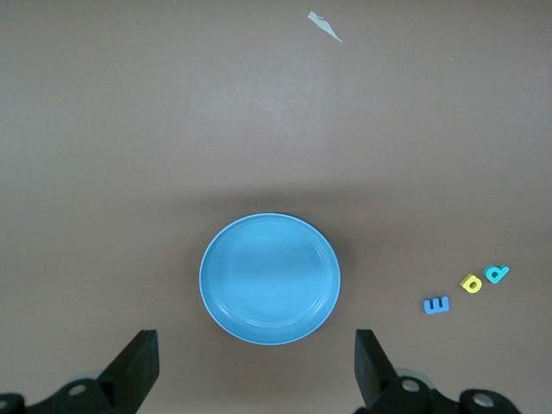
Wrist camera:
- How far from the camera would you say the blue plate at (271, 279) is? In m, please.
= 0.486
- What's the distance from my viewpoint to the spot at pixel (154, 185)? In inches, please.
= 18.3
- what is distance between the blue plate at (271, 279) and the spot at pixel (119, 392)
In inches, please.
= 14.8
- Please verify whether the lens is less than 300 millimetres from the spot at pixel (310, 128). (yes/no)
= No
